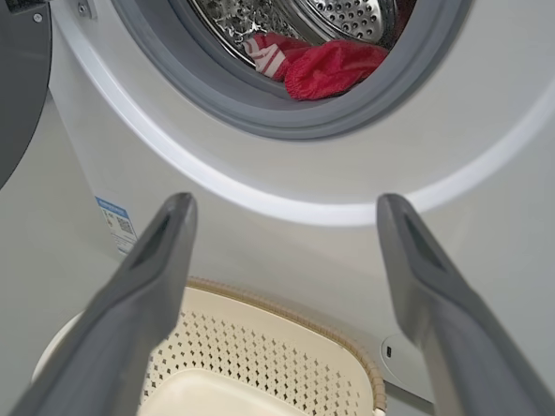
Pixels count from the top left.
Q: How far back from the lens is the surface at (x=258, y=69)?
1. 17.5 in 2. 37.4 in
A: 1.
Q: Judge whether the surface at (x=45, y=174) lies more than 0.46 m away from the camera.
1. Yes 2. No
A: 1.
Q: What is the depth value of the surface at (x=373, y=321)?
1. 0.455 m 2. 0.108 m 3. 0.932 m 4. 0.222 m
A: 1.
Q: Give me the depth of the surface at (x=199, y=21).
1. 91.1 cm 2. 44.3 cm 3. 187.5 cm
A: 2.
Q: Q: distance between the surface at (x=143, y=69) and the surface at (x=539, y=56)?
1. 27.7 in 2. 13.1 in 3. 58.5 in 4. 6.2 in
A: 2.
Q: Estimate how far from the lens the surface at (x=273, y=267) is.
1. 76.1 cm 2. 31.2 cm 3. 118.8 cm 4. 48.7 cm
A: 4.
